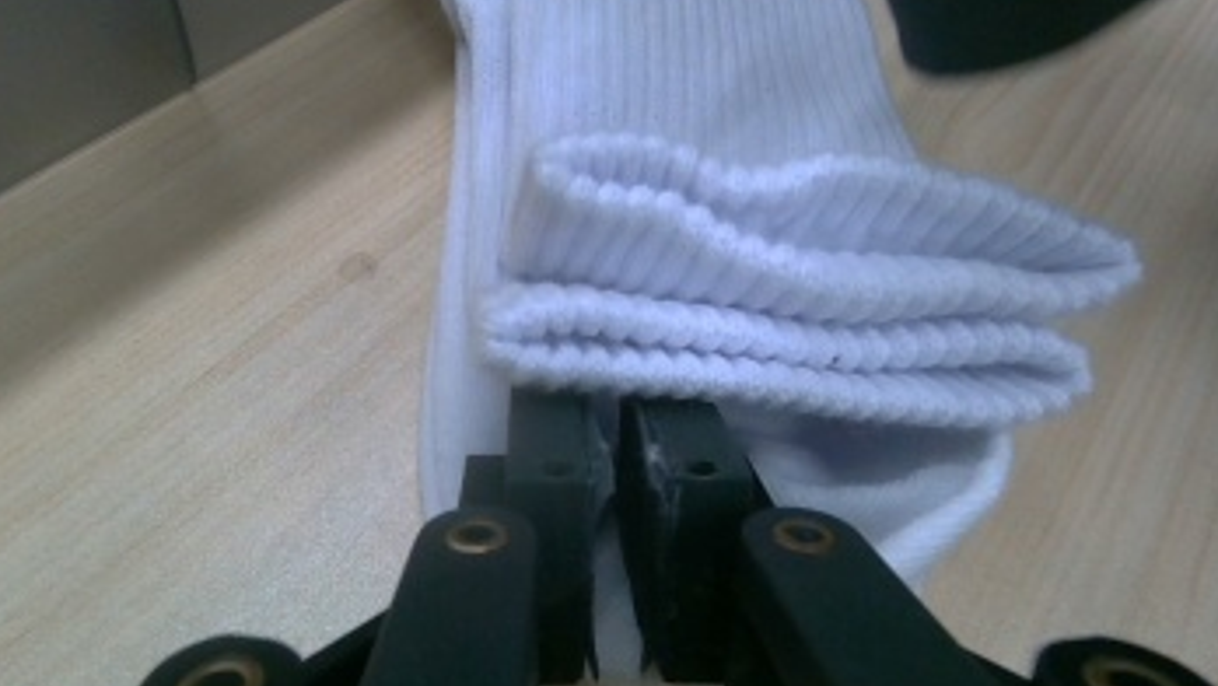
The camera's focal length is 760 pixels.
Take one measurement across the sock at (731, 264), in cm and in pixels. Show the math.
Actual size ≈ 9.3 cm
Edges: (442, 264), (1135, 264)
Size in the image = 1135 − 442 = 693 px
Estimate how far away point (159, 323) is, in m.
0.12
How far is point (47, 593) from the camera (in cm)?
9.9
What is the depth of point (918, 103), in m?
0.18
